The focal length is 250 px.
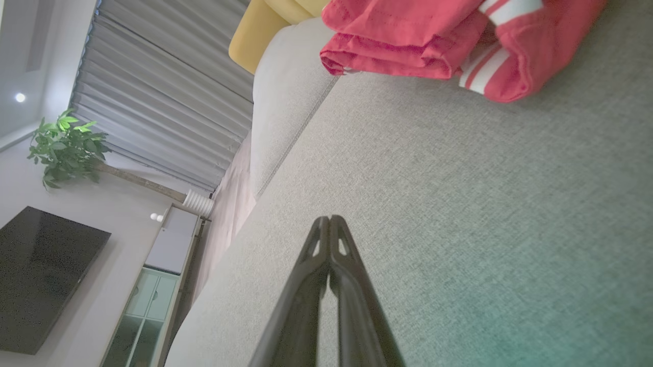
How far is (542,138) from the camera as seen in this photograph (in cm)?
11.8

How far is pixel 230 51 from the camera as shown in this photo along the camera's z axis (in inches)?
96.14

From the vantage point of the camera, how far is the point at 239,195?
8.010 ft

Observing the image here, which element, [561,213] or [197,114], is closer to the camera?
[561,213]

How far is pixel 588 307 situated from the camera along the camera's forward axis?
3.45 inches

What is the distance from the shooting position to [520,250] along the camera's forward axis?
11.0 centimetres

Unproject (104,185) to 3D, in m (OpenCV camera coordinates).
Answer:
(-2.635, -0.217, 2.899)

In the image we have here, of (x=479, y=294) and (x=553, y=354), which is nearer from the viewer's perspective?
(x=553, y=354)

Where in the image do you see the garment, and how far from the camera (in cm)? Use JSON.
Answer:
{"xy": [439, 41], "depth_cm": 13.1}

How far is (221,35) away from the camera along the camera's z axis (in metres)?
2.96

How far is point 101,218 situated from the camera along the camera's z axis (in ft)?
8.48

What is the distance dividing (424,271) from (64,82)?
444.8 cm

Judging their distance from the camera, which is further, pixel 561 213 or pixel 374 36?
pixel 374 36

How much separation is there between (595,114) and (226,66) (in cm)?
376.1

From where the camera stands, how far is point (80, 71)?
2844mm

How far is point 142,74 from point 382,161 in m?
3.96

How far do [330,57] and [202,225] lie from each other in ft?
11.71

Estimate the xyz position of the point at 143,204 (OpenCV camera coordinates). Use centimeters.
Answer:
(-225.1, 0.0, 303.6)
